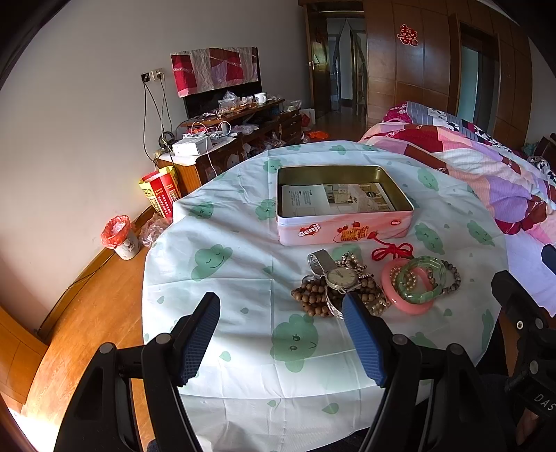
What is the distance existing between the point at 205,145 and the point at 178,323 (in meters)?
1.22

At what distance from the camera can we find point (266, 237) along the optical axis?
0.30 meters

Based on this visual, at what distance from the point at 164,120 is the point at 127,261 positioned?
3.279ft

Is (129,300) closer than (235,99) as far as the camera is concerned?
Yes

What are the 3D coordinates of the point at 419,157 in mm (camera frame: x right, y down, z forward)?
(461, -271, 559)

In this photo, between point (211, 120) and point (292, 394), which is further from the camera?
point (211, 120)

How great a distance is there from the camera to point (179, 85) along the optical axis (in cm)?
101.9

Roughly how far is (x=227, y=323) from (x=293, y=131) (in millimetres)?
2106

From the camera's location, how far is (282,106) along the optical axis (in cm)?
172.4

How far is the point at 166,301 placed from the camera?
0.755ft

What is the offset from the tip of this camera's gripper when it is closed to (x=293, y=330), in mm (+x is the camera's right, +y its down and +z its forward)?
(13, 53, 63)

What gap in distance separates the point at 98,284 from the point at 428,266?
63.56 inches

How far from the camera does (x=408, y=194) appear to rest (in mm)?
353

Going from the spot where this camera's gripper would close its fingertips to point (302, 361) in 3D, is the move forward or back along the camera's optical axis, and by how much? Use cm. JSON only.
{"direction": "forward", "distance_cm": 3.0}

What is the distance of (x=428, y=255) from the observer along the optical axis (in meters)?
0.25

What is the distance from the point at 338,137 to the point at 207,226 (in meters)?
2.54

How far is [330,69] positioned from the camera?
2974 mm

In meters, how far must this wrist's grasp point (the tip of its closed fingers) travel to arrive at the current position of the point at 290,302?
0.09

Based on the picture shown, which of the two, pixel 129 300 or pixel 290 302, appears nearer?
pixel 290 302

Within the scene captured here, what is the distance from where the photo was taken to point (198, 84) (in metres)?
1.12

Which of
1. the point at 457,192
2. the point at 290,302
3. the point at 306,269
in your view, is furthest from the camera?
the point at 457,192

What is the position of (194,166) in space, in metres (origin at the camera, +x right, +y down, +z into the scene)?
(-0.494, -0.426, 1.118)

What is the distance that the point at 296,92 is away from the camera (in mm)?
2367

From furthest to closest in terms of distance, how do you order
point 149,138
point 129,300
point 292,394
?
point 149,138 > point 129,300 > point 292,394

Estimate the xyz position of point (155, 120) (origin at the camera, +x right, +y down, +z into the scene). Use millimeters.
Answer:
(-857, -822, 1118)

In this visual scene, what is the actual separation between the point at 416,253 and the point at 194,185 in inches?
51.20

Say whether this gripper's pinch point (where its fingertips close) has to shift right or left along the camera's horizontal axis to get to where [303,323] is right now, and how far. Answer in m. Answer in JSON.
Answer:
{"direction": "right", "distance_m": 0.023}
